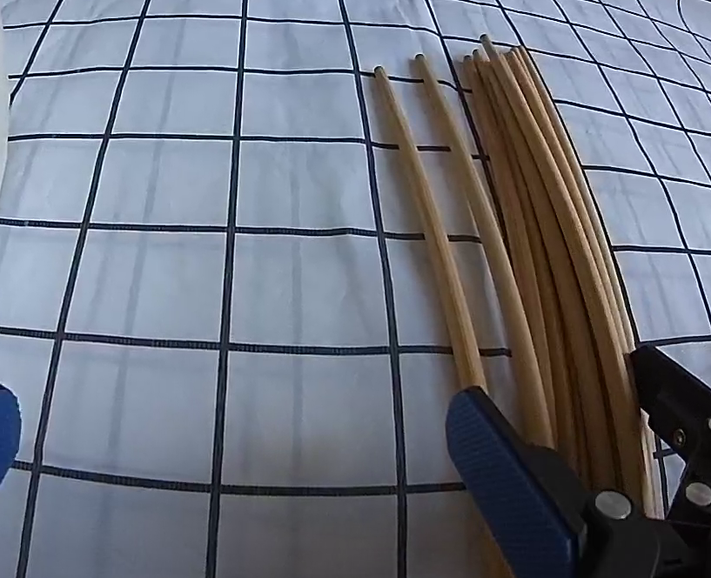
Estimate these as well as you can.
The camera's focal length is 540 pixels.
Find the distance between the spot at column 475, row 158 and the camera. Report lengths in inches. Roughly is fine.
8 in
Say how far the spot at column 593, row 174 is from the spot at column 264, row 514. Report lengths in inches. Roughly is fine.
7 in
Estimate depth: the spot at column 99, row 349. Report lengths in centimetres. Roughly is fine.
13 cm
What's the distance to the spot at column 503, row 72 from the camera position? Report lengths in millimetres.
214 mm
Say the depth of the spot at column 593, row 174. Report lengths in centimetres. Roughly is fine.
21 cm
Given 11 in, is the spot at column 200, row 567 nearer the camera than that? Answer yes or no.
yes
